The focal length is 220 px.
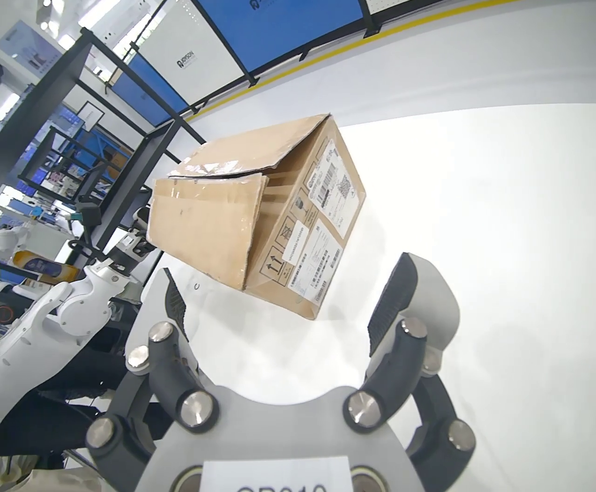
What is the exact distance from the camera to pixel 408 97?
1310 mm

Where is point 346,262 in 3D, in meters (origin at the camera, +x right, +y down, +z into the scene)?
(0.081, 0.028, 0.362)

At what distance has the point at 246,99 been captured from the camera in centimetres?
269.7

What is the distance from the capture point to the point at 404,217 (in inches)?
13.41

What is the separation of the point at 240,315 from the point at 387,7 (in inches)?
98.80

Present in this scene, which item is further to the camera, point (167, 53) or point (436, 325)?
point (167, 53)

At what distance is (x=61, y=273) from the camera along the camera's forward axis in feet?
2.222

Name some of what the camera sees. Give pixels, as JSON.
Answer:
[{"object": "box", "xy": [260, 209]}]

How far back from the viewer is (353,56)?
1.855 m

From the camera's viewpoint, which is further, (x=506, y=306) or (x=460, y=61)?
(x=460, y=61)

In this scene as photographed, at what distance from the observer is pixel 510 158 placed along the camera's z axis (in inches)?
11.50

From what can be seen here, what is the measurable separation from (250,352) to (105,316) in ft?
0.931

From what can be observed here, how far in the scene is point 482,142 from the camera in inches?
12.64

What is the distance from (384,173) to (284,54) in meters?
2.770

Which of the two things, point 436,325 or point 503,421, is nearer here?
point 436,325

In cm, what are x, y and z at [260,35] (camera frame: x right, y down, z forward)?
(-37.1, -220.8, 223.0)

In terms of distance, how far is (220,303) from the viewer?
1.559 ft

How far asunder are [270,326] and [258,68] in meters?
3.190
